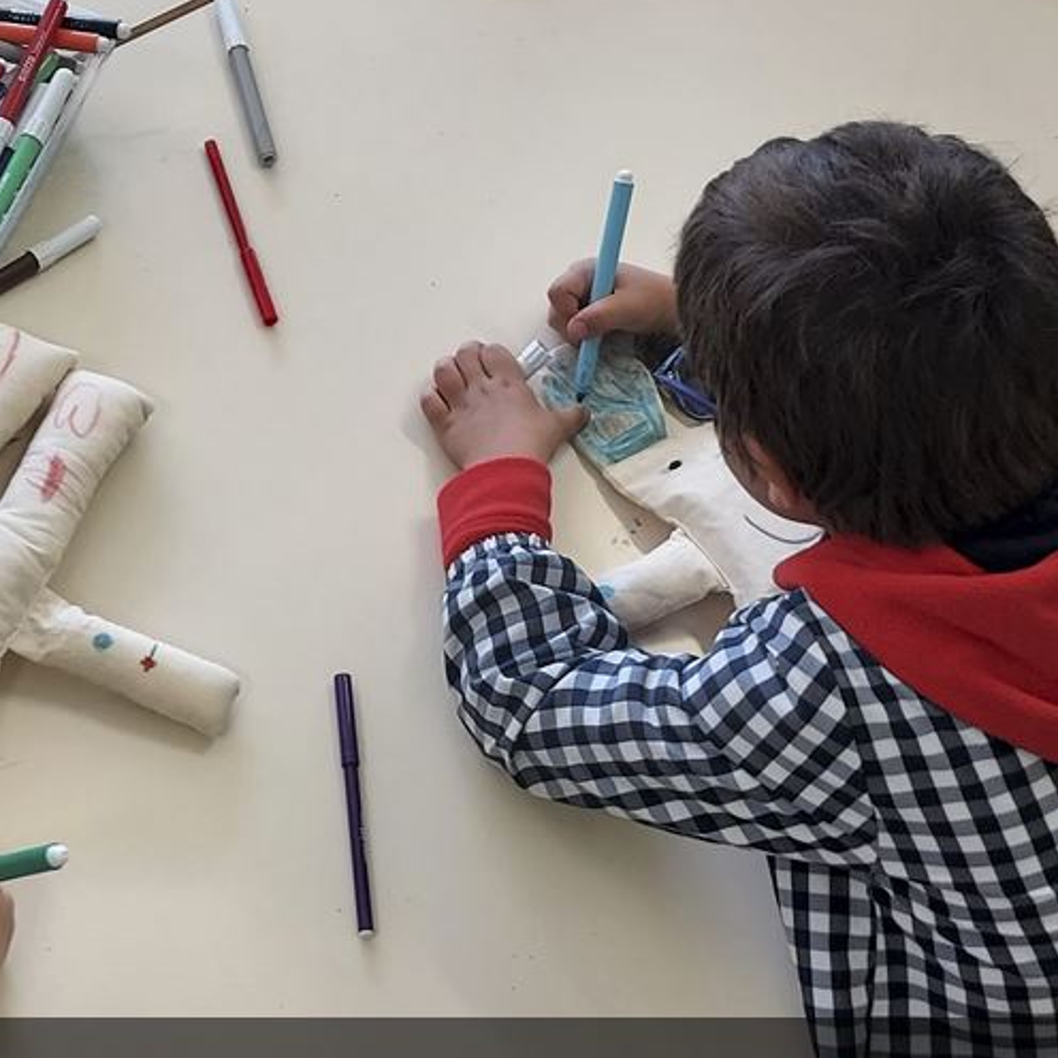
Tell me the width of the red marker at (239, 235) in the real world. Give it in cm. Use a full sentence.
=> For the red marker at (239, 235), the width is 0.9 centimetres.
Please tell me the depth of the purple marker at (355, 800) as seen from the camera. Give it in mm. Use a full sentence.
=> The camera is separated from the purple marker at (355, 800) by 1217 millimetres.
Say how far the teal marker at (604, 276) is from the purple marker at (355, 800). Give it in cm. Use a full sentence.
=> The direct distance between the teal marker at (604, 276) and the purple marker at (355, 800) works out to 33.4 centimetres.
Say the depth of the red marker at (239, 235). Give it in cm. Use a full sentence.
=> The red marker at (239, 235) appears at a camera distance of 140.3 centimetres.
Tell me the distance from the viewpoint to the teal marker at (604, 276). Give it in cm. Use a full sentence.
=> From the viewpoint of this photo, the teal marker at (604, 276) is 136.7 centimetres away.
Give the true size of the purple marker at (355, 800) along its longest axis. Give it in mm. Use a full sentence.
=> In the real world, the longest dimension of the purple marker at (355, 800) is about 126 millimetres.
